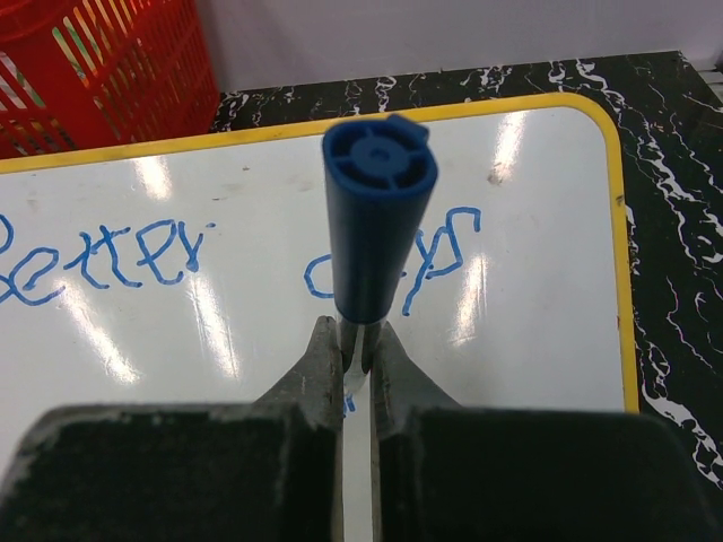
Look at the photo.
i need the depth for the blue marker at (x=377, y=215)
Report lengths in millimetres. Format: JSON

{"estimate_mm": 53}

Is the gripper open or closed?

The gripper is closed around an object.

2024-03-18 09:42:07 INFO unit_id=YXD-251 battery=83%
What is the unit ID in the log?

YXD-251

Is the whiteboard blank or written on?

written on

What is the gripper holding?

a blue marker

